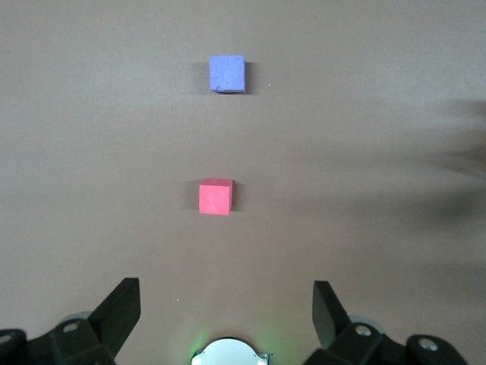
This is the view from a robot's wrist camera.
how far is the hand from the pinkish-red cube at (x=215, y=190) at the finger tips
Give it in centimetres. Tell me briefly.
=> About 41.3 cm straight-line.
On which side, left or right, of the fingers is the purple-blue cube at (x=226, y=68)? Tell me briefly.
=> Left, judging by the image.
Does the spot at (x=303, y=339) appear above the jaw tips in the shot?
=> No.
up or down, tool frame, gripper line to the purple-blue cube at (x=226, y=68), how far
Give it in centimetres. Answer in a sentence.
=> Offset is 23.8 cm up.
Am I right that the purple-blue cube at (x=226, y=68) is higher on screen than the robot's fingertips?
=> Yes.
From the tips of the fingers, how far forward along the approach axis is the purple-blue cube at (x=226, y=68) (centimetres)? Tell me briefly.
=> About 37.7 cm along the axis.
